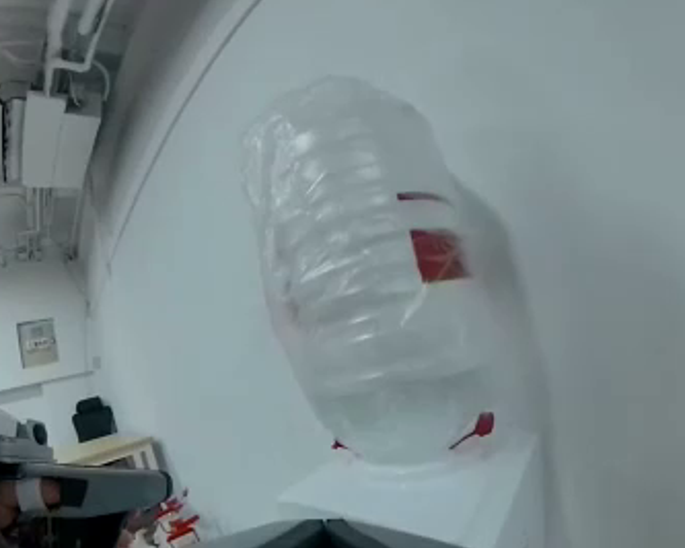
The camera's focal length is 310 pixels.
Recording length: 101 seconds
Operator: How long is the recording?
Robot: The recording is 101 seconds long.
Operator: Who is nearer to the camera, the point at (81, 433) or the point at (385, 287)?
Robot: the point at (385, 287)
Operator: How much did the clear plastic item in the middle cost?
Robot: I can't tell its price from the photo.
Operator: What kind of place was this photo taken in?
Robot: It was taken indoors, in a room with pale walls and exposed pipes near the ceiling.
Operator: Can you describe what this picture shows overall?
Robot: A ribbed, see-through plastic item with red markings fills the middle of the view, in front of a pale wall. The view is tilted, and the left side shows pipes and white equipment up high, with a black chair and some red items lower down.
